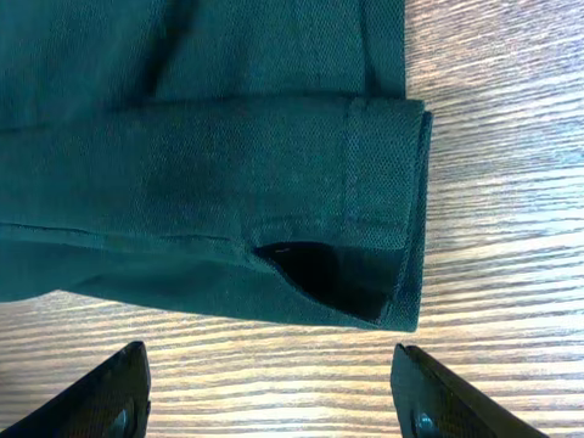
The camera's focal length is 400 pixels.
Q1. What distance is the spot at pixel (x=257, y=207) from the camera at? Use a full sentence.
A1. The depth at the spot at pixel (x=257, y=207) is 12.9 cm.

Q2. I want to know how far the spot at pixel (x=84, y=166) is from the camera. Use a full sentence.
A2. The camera's distance to the spot at pixel (x=84, y=166) comes out to 14.3 cm.

Q3. Work out how far the spot at pixel (x=257, y=207) is from the spot at pixel (x=349, y=230). Use a full sentence.
A3. The Euclidean distance from the spot at pixel (x=257, y=207) to the spot at pixel (x=349, y=230) measures 3.1 cm.

Q4. distance from camera to the spot at pixel (x=23, y=225)? Use a full sentence.
A4. Measured from the camera, the spot at pixel (x=23, y=225) is 15.8 cm away.

